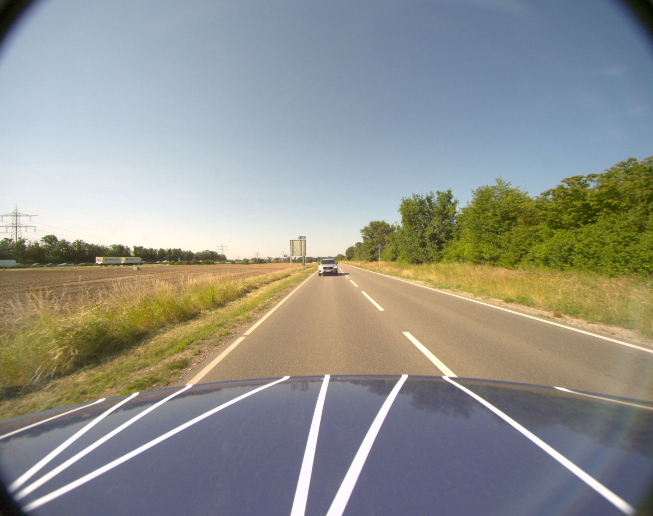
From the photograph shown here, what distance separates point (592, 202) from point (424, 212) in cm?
1582

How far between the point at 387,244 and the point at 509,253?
93.6ft

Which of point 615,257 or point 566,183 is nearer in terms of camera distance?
point 615,257

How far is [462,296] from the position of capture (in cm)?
950

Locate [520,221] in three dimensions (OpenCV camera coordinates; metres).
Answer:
(10.26, -2.10, 12.22)

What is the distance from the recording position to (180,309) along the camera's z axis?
698 centimetres

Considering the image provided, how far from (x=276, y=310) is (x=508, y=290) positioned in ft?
26.6

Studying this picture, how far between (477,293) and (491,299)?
75cm

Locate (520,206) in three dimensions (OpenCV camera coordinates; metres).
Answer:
(10.13, -2.82, 12.08)

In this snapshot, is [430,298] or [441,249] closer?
[430,298]

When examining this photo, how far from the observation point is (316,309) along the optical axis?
7.84m

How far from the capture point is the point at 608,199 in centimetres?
809

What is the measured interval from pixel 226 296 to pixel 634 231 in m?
15.1

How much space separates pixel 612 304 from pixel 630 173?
5.73m

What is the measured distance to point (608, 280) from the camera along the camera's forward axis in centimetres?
764

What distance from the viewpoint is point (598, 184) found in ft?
28.2

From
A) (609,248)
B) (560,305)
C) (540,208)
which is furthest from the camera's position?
(540,208)

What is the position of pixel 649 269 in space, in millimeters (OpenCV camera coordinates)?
(9489, 261, 6754)

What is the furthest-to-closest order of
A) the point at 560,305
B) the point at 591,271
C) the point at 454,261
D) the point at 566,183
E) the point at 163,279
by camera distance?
the point at 163,279 > the point at 454,261 > the point at 566,183 > the point at 591,271 > the point at 560,305

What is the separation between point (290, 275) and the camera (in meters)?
24.5

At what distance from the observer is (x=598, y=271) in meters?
8.03

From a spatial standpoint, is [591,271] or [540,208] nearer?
[591,271]

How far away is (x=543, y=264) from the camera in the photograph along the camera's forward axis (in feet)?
34.2
